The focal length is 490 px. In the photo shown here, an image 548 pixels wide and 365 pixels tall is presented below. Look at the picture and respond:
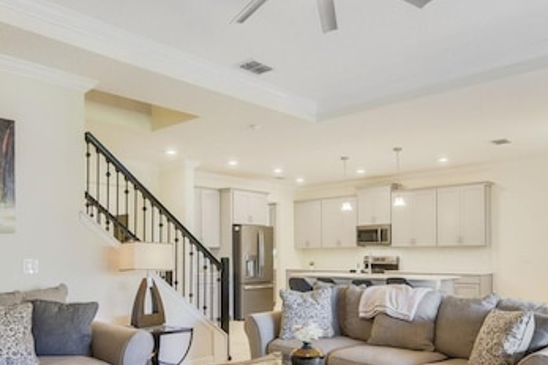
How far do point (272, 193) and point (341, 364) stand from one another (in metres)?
6.75

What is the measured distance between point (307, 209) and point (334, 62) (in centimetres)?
610

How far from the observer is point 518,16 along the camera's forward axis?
3746 mm

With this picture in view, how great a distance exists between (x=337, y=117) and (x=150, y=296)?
2.70 meters

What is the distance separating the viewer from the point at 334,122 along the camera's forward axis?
5577mm

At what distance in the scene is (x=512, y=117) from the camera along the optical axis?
18.0 ft

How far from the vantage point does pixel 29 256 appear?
12.7 ft

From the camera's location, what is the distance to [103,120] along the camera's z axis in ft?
19.3

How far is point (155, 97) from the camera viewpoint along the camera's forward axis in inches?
182

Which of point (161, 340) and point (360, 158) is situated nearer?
point (161, 340)

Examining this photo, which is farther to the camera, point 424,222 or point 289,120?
point 424,222

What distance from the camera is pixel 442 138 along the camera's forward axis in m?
6.39

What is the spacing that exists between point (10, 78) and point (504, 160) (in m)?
6.97

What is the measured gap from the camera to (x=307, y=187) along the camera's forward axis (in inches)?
419

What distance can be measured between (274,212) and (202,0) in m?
7.21

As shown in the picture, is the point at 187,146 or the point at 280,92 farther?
the point at 187,146

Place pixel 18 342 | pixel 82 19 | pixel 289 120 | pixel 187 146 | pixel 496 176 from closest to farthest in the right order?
pixel 18 342 < pixel 82 19 < pixel 289 120 < pixel 187 146 < pixel 496 176

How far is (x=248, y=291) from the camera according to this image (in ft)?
28.6

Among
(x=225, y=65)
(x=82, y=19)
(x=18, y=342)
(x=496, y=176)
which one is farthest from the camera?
(x=496, y=176)

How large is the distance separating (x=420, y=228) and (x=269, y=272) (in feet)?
9.26

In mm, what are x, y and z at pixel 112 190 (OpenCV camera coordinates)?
(-2406, 130, 7203)

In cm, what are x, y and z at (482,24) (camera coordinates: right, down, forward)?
(151, -113, 386)

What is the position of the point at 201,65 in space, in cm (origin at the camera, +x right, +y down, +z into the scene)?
(-64, -100, 437)
